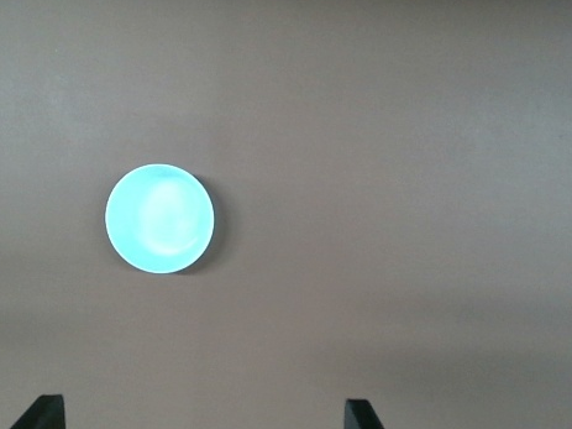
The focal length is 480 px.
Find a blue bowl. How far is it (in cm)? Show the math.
Location: (159, 219)
Edge pixels: (105, 219), (214, 219)
Size in pixels = 214 - 105 = 109 px
Actual size ≈ 12.0 cm
Distance from the camera = focal length · actual size / size in pixels = 480 · 12.0 / 109 = 52.8 cm
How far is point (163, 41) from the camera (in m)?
0.546
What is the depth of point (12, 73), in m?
0.562
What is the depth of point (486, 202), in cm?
53.9
